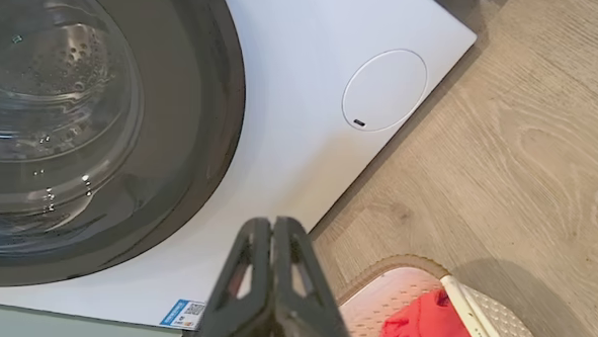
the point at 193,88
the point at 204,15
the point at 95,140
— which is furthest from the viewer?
the point at 95,140

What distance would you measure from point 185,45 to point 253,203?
0.262 meters

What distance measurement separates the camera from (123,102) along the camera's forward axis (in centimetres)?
51.6

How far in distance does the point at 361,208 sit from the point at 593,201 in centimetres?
29.8

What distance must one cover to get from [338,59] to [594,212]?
29.3 centimetres

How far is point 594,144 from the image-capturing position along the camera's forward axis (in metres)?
0.503

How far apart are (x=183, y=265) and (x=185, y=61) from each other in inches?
13.10

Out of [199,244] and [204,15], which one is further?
[199,244]

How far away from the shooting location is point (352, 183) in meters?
0.741

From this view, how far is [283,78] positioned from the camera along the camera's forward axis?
55.1 centimetres

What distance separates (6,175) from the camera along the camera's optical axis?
54.2 cm

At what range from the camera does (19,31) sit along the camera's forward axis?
1.473ft

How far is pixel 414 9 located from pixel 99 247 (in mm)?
456

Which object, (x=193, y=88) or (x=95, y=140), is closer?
(x=193, y=88)

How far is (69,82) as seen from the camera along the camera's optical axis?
49.9 cm

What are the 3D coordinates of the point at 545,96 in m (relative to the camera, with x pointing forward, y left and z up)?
(0.558, -0.267, 0.079)

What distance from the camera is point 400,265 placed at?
1.500 ft

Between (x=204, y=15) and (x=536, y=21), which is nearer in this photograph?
(x=204, y=15)

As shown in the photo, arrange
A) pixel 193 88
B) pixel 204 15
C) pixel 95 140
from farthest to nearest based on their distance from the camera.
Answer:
pixel 95 140, pixel 193 88, pixel 204 15

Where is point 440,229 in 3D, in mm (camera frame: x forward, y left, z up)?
(609, -166, -71)

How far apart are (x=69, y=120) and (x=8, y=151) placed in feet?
0.255

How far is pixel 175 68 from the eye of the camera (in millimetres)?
477

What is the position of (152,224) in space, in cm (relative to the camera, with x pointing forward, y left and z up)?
(58.3, 17.4, -6.5)
